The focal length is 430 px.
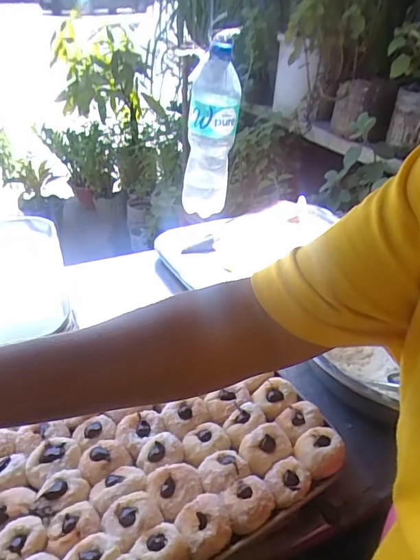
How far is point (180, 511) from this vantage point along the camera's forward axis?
384 mm

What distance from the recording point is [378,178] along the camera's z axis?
4.491ft

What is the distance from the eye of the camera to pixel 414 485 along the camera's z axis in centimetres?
26.8

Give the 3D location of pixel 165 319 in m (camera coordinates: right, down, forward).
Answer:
(-0.029, 0.026, 0.285)

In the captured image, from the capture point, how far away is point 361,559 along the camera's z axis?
64.8 cm

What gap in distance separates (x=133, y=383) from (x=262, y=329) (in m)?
0.10

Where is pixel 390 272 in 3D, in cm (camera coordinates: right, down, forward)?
(11.1, -0.5, 26.6)

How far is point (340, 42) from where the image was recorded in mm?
1404

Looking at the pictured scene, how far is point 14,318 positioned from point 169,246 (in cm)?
31.8

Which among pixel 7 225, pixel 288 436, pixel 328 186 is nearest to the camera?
pixel 288 436

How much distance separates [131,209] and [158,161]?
42.6 cm

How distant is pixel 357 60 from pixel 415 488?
1.53m

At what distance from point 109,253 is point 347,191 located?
153.0 centimetres

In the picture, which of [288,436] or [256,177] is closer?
[288,436]

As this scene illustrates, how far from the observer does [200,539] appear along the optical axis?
0.37 meters

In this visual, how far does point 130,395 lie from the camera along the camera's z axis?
0.898 feet

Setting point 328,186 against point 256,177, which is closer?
point 328,186

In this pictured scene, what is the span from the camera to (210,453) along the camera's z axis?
1.439ft

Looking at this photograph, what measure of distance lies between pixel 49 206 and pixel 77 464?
92.63 inches

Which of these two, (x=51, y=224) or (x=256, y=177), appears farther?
(x=256, y=177)

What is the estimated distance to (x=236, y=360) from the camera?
305 mm

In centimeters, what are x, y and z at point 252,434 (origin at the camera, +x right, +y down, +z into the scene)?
(4.4, 15.7, 44.3)

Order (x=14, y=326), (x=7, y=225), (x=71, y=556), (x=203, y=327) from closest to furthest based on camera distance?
(x=203, y=327)
(x=71, y=556)
(x=7, y=225)
(x=14, y=326)
